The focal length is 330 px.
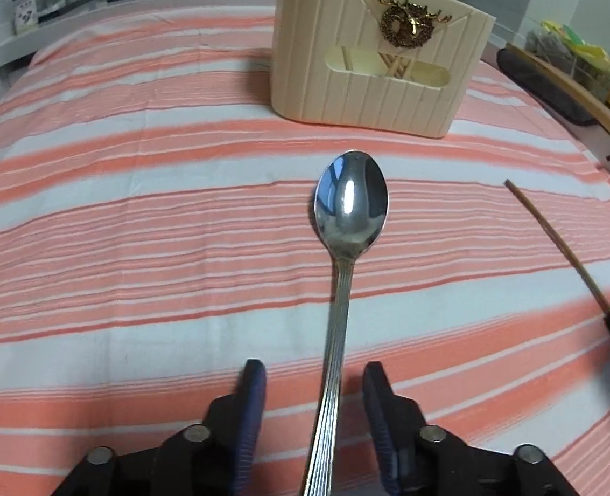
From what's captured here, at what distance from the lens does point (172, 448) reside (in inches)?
2.57

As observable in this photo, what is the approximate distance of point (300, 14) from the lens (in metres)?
0.181

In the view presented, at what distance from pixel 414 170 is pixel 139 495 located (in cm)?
23.4

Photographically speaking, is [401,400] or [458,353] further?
[458,353]

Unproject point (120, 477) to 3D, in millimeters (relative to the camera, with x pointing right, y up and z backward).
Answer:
(-46, -54, -57)

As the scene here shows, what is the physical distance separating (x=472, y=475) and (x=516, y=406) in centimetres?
9.3

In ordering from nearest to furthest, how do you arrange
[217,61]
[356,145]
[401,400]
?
[401,400] → [356,145] → [217,61]

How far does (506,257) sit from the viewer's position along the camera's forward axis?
183 mm

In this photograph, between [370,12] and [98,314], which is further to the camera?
[370,12]

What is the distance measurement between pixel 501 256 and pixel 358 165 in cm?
10.6

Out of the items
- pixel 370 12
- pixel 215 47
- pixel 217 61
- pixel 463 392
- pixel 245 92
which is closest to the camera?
pixel 463 392

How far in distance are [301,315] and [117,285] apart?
87 mm

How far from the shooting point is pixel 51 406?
9.6 centimetres

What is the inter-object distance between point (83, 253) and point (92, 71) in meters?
0.305

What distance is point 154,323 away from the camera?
5.07 inches

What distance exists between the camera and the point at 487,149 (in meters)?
0.273

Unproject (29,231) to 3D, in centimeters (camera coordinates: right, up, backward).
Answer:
(-16.6, 1.6, -14.9)

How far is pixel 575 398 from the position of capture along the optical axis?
4.89 inches

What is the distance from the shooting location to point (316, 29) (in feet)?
0.612

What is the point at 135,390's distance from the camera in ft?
0.357

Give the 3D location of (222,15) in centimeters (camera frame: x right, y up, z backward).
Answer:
(-14.0, 39.8, -45.2)

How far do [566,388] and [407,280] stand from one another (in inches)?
4.45
